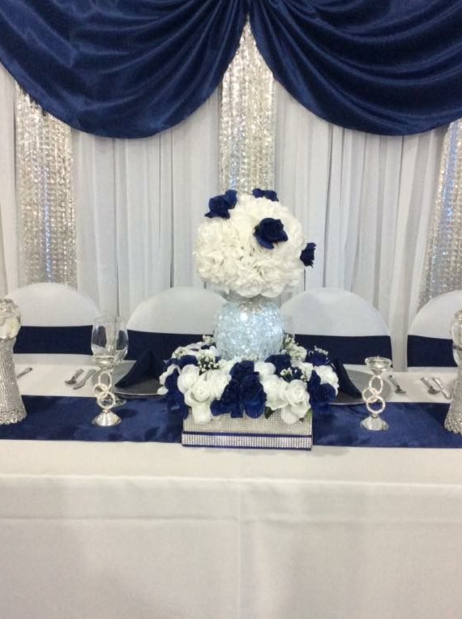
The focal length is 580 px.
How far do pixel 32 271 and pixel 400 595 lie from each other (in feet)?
7.65

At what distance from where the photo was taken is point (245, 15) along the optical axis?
250cm

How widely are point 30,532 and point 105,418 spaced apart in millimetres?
288

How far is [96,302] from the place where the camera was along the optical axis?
2.87 m

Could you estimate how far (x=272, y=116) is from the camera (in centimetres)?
265

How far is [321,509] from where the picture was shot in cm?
104

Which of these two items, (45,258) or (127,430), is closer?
(127,430)

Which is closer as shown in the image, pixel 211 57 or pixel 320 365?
pixel 320 365

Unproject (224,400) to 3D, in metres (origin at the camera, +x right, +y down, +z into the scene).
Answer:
(-0.01, 0.18, 1.11)

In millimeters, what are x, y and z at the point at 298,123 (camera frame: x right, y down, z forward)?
(305, -836, 2653)

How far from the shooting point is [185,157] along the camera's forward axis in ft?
8.97

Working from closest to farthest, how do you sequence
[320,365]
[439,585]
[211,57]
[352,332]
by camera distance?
[439,585] < [320,365] < [352,332] < [211,57]

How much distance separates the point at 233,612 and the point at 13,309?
765 millimetres

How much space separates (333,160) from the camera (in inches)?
105

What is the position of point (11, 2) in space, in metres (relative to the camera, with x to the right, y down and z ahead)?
(-0.91, -1.28, 2.51)

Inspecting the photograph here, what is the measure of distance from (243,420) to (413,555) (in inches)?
15.8

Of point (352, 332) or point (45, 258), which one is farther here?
point (45, 258)

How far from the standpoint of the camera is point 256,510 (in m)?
1.05

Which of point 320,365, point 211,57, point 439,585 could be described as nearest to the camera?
point 439,585

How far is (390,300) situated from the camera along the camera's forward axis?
279cm

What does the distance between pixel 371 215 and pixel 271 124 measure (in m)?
0.63

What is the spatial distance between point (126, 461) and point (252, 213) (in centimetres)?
55

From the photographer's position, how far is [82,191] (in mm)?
2786
